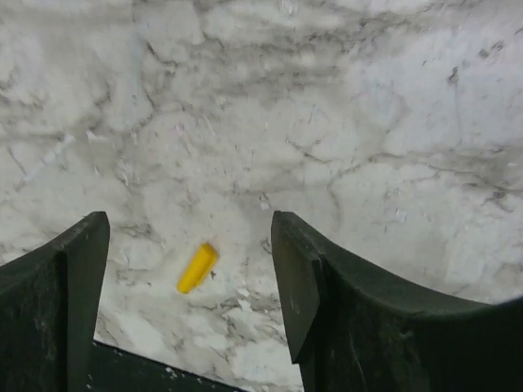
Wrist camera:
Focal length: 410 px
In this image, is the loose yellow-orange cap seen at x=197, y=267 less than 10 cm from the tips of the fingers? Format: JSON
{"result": false}
